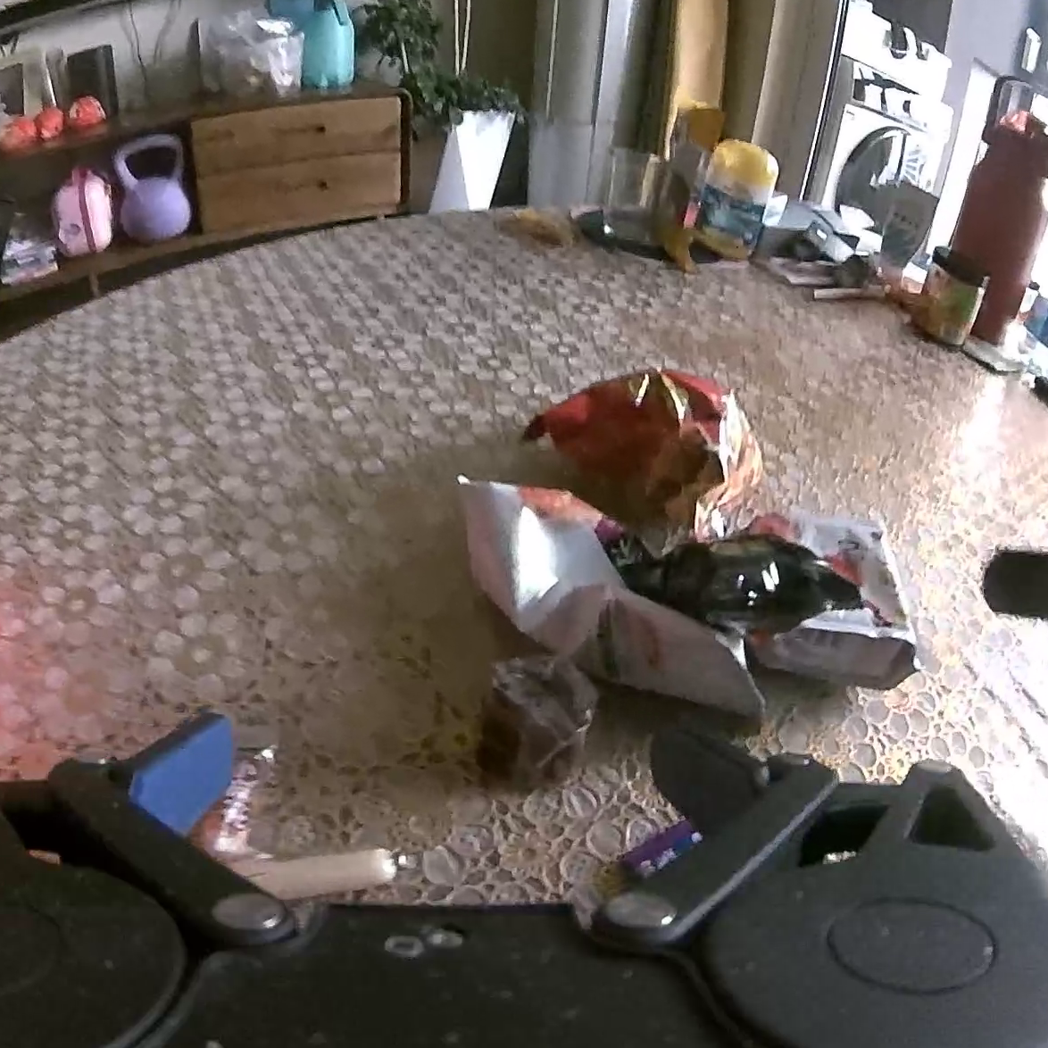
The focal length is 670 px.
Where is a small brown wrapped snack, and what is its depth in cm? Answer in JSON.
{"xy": [538, 717], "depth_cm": 18.5}
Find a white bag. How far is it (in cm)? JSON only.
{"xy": [552, 574], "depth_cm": 22.9}
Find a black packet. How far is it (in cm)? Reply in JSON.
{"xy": [739, 583], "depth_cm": 18.2}
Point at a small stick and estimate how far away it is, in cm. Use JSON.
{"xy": [320, 873], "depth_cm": 17.4}
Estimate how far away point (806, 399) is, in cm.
37.0
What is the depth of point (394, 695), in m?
0.22
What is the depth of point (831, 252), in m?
0.53
